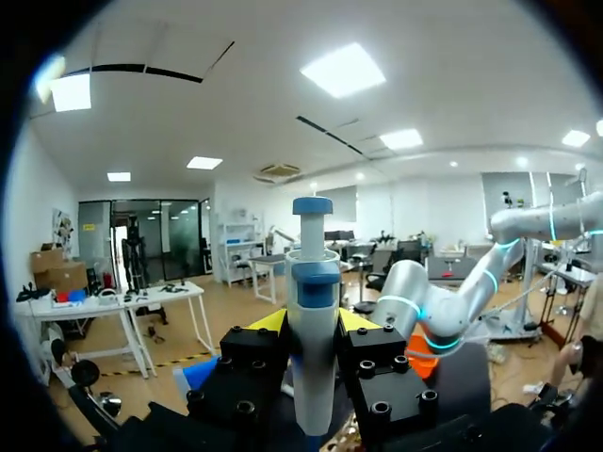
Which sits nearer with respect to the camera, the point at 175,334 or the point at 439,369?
the point at 439,369

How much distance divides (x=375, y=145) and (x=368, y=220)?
278.0 centimetres

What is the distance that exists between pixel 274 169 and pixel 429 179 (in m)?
3.869

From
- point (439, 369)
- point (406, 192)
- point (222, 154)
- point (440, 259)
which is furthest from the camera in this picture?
point (406, 192)

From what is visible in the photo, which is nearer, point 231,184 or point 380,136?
point 380,136

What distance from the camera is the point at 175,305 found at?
2857mm

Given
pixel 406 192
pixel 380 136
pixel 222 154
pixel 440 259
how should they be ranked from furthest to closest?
pixel 406 192, pixel 222 154, pixel 380 136, pixel 440 259

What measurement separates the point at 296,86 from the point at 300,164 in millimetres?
2530

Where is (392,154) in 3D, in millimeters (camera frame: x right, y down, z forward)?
(1590, -1585, 3475)

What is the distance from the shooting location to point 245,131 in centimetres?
239.9

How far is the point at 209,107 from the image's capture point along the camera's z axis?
5.480ft

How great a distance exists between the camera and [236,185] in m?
4.986

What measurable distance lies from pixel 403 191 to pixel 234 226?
4.532 metres

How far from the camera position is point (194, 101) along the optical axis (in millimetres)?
1474

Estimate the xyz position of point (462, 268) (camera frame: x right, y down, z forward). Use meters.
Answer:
(1.621, 0.357, 1.687)

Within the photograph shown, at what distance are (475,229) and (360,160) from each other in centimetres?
333.8

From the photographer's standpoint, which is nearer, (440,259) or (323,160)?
(440,259)

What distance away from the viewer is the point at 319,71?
1.281 meters

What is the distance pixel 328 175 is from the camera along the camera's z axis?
470.6 cm

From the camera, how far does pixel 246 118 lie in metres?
2.061

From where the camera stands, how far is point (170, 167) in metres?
3.133

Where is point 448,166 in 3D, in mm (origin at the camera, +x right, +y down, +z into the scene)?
(3075, -1565, 3543)

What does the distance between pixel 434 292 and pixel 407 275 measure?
73 mm
